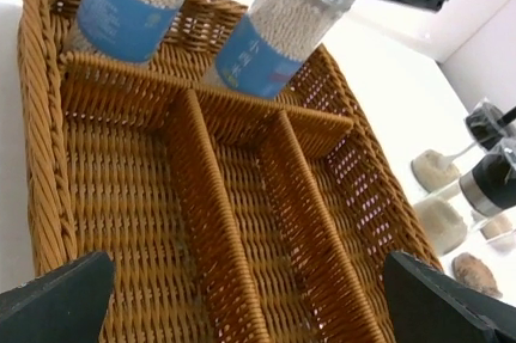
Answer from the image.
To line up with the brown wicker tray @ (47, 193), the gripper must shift left.
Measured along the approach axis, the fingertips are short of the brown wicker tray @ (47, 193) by 0.066 metres.
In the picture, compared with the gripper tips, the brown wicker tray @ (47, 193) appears higher.
